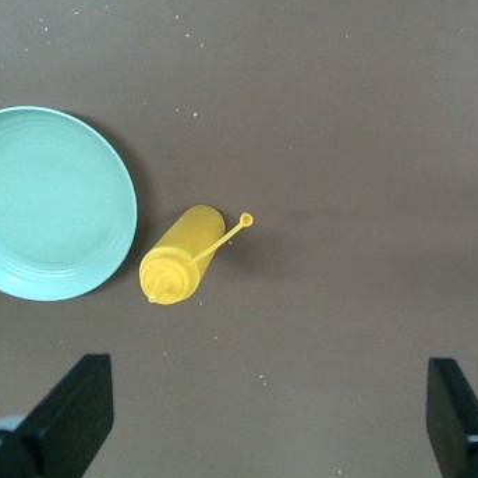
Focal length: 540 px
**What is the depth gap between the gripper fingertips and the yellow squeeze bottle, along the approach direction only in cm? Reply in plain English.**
The fingertips would draw even with the yellow squeeze bottle after a forward move of 24.6 centimeters.

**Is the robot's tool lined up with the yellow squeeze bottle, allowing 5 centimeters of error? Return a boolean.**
False

